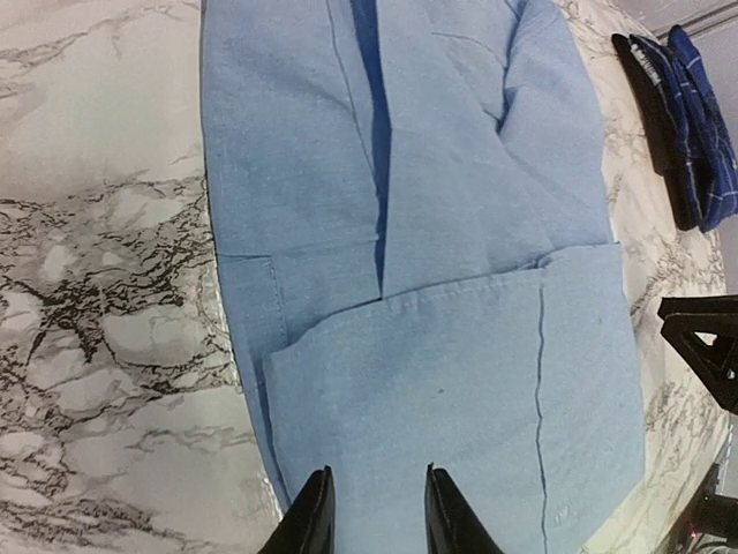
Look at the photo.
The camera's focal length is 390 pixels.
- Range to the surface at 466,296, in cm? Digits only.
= 17.5
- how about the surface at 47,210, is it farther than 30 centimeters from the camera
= no
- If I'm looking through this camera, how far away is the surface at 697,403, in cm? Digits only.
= 35.9
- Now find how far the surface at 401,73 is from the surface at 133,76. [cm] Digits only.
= 12.5
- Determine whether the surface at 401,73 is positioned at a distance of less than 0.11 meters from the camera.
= no
